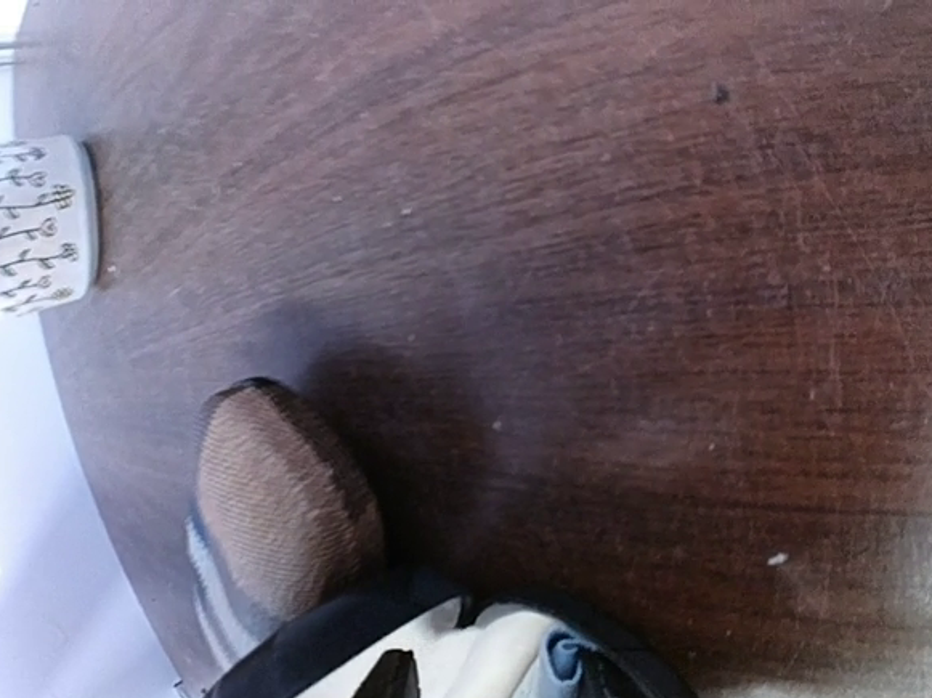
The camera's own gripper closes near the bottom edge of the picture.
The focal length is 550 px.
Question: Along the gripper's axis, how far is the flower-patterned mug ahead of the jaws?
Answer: 4.9 inches.

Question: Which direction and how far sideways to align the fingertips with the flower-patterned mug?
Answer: 7.9 inches left.

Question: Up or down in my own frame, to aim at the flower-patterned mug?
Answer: Up.

